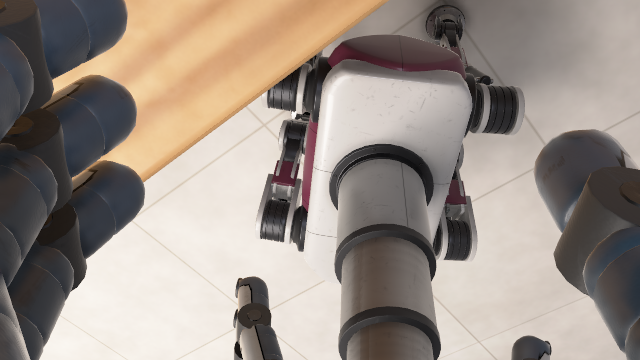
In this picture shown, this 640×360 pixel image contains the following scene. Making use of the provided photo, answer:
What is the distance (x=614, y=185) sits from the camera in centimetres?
11.3

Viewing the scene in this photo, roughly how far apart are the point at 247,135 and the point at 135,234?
0.576 meters

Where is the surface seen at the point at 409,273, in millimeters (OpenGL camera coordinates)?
(129, -135, -860)

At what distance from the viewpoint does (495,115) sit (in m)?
1.087

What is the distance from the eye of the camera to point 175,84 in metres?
0.566

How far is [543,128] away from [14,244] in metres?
1.726

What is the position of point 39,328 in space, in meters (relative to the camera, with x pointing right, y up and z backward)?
(-0.052, -0.028, -0.111)

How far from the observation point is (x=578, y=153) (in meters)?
0.124

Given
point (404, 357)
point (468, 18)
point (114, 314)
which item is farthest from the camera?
point (114, 314)

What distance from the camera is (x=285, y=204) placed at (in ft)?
4.279

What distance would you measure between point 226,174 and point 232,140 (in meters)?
0.129

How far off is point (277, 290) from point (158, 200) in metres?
0.540

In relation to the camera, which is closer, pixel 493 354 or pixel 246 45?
pixel 246 45

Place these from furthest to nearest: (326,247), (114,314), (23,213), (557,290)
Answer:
(114,314), (557,290), (326,247), (23,213)

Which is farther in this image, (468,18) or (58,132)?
(468,18)

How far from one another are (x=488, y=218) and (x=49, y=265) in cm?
185.9

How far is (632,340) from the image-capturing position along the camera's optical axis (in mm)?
96

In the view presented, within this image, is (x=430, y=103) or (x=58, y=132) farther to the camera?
(x=430, y=103)

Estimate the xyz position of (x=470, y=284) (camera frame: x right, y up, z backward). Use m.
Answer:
(0.521, -0.362, -2.058)

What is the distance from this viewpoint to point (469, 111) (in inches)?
40.63

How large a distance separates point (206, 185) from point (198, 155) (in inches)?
4.47

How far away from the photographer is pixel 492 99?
1.084 meters

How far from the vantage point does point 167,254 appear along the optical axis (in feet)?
6.716
